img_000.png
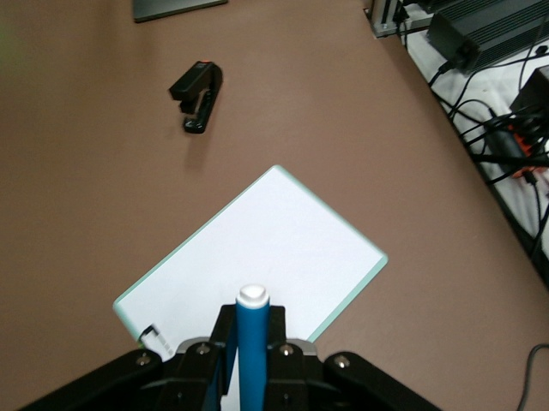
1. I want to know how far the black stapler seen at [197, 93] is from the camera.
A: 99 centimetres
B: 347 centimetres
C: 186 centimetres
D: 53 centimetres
D
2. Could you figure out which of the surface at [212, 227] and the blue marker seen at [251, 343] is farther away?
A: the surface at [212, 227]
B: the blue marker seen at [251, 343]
A
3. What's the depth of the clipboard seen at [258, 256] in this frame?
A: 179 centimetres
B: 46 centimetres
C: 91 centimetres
B
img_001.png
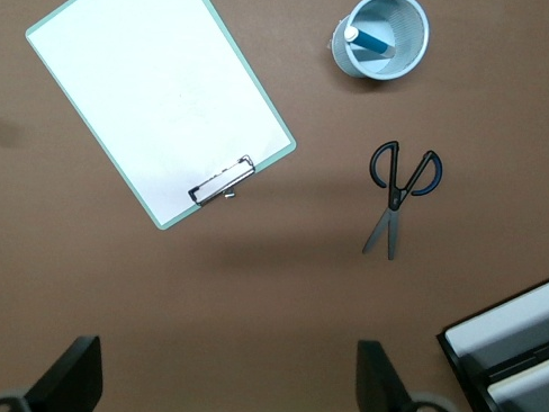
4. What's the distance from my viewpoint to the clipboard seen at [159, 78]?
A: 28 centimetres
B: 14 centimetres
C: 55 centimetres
C
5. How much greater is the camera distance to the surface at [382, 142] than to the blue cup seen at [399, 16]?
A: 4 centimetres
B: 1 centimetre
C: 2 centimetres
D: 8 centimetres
D
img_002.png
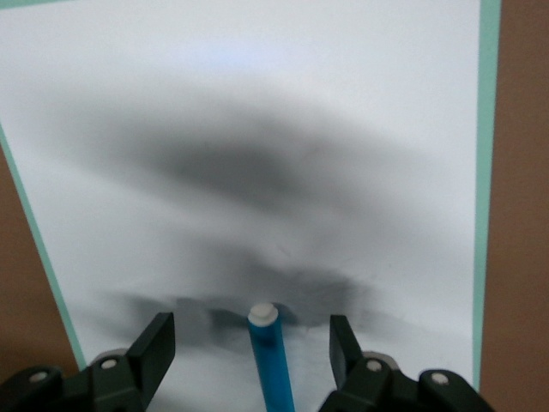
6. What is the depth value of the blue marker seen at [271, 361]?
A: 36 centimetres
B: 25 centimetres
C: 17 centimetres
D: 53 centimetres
C
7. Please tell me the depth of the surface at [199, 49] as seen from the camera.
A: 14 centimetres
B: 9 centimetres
A
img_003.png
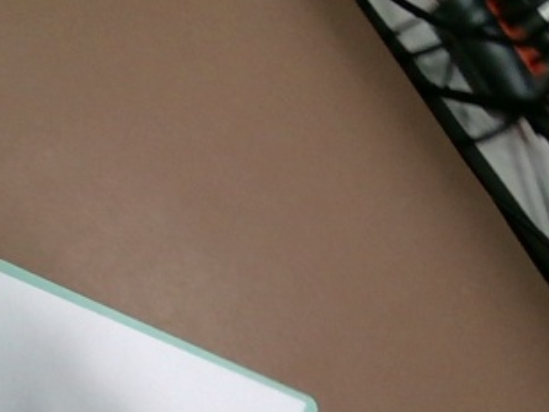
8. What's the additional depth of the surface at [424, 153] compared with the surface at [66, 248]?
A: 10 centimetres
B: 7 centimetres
B
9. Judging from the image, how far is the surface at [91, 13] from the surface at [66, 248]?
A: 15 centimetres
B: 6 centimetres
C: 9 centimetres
A
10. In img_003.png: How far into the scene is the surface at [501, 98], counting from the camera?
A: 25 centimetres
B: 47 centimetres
B
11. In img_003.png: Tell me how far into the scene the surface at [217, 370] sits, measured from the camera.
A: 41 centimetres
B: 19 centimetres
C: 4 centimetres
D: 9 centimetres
A
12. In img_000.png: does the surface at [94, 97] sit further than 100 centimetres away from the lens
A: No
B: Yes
A
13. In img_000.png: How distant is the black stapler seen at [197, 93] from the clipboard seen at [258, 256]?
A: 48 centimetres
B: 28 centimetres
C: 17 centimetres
B
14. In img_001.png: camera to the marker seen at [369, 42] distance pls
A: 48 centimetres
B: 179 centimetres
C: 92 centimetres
A
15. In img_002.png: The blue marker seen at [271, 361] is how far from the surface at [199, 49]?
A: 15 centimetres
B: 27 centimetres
A
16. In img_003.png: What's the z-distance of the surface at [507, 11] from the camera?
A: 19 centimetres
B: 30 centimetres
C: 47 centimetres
C
